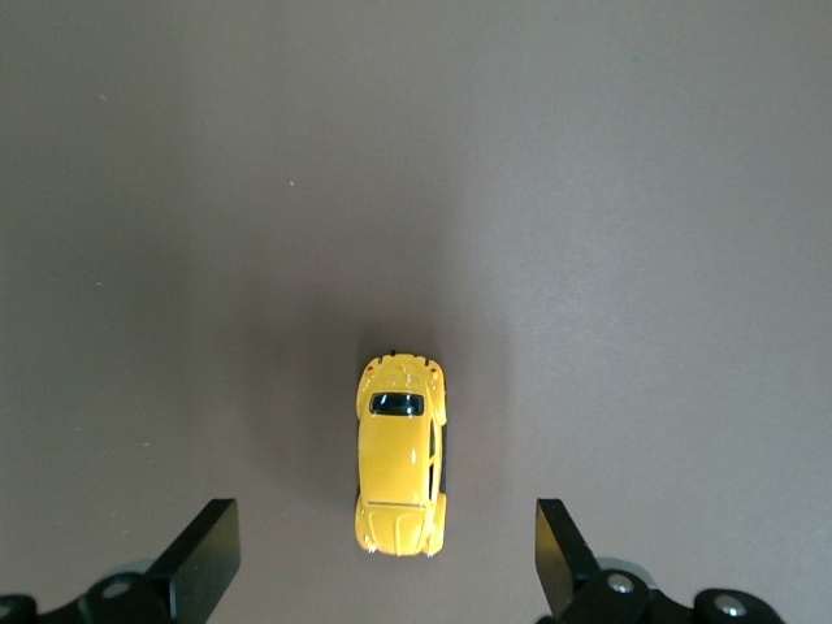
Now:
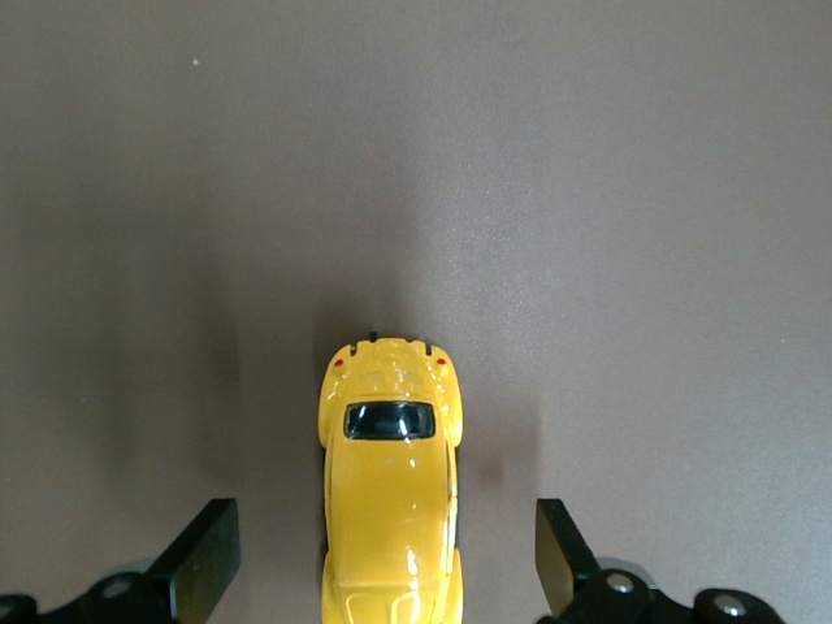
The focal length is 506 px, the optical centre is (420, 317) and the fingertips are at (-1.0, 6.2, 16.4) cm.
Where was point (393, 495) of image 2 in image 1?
[398, 450]
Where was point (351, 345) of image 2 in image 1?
[379, 357]
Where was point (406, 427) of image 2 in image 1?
[409, 409]
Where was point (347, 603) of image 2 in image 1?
[370, 518]
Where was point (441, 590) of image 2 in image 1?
[428, 514]
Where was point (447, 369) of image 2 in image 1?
[437, 375]
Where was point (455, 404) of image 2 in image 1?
[440, 397]
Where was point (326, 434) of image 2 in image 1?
[361, 412]
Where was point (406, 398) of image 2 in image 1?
[408, 391]
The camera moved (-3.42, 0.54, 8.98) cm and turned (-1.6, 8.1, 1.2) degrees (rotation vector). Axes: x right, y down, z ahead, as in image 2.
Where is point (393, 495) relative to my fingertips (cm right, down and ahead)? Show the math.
Same point in image 1: (398, 450)
Lens distortion: small
Corrected for the turn = (398, 450) rotated by (1.6, -8.1, -1.2) degrees = (329, 438)
Parallax in x = 329 - 393 = -64 px
Pixels from centre = 329 - 420 = -91 px
Depth = (focal length · move right - pixels from centre · move ahead) / parallax = (506 · (-3.42) - (-91) · 8.98) / (-64) = (-1730.52 - (-817.18)) / (-64) = -913.34 / (-64) = 14.3 cm
Right of the camera = (x - centre x) · depth / focal length = (393 - 420) · 14.3 / 506 = -0.8 cm
Down from the camera = (y - centre y) · depth / focal length = (495 - 317) · 14.3 / 506 = 5.0 cm
Offset = (right, down, depth) - fingertips = (-0.8, 5.0, 14.3) - (-1.0, 6.2, 16.4) = (0.2, -1.2, -2.1) cm
Would closing now pinch that exact spot? maybe
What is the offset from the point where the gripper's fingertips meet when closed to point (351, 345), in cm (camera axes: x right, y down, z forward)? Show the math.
Same point in image 1: (379, 357)
Lens distortion: small
Corrected for the turn = (379, 357) rotated by (1.6, -8.1, -1.2) degrees = (307, 345)
Parallax in x = 307 - 351 = -44 px
Pixels from centre = 307 - 420 = -113 px
Depth = (focal length · move right - pixels from centre · move ahead) / parallax = (506 · (-3.42) - (-113) · 8.98) / (-44) = (-1730.52 - (-1014.74)) / (-44) = -715.78 / (-44) = 16.3 cm
Right of the camera = (x - centre x) · depth / focal length = (351 - 420) · 16.3 / 506 = -2.2 cm
Down from the camera = (y - centre y) · depth / focal length = (345 - 317) · 16.3 / 506 = 0.9 cm
Offset = (right, down, depth) - fingertips = (-2.2, 0.9, 16.3) - (-1.0, 6.2, 16.4) = (-1.2, -5.3, -0.1) cm
Would closing now pinch that exact spot? no
